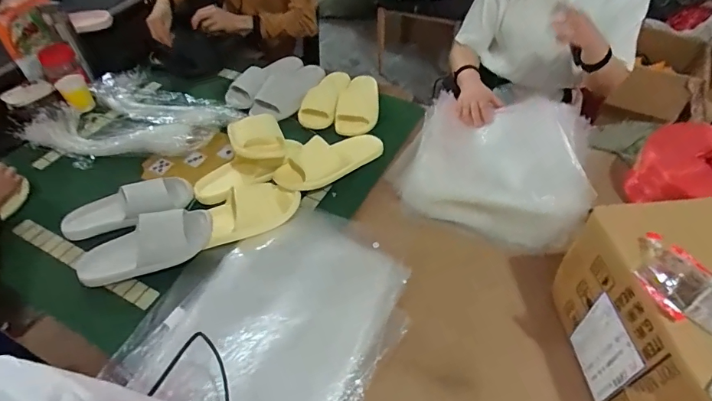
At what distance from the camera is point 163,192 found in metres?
0.89

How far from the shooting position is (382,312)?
75.2cm

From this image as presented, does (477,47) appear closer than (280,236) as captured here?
No

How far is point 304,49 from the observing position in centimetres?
140.6

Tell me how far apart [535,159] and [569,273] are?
28.0cm

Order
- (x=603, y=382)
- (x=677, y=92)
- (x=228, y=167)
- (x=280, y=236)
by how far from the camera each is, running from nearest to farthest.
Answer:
(x=603, y=382) < (x=280, y=236) < (x=228, y=167) < (x=677, y=92)

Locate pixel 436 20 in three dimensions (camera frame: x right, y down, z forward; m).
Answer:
(0.381, -0.850, 2.032)

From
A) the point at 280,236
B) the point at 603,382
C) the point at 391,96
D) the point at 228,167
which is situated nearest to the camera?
the point at 603,382

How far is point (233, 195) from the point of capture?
0.87 meters

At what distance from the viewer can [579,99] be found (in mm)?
1166

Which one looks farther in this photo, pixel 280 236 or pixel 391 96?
pixel 391 96

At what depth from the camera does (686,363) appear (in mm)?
470

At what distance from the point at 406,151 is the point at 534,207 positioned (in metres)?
0.30

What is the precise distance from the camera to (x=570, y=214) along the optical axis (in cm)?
80.7

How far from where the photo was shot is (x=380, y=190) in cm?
91.6

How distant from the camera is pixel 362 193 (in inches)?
38.41

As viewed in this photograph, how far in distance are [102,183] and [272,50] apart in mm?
628

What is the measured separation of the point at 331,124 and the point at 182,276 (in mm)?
488

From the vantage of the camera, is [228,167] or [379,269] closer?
[379,269]

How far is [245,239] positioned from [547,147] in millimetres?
638

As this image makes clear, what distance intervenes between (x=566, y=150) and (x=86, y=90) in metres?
1.12

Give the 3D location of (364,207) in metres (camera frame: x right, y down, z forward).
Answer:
(0.019, 0.014, 0.916)

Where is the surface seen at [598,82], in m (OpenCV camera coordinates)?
(0.632, -0.309, 1.125)
